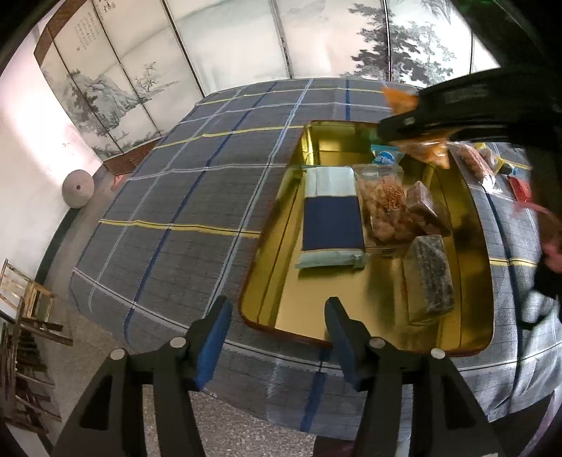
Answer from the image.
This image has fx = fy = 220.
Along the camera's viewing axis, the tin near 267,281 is 0.183 m out.
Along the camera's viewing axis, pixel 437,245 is 0.132 m out.
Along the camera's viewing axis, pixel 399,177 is 0.197 m out.
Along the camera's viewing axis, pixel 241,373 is 0.146 m out.
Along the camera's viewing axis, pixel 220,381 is 0.145 m out.
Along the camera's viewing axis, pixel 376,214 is 0.178 m out.
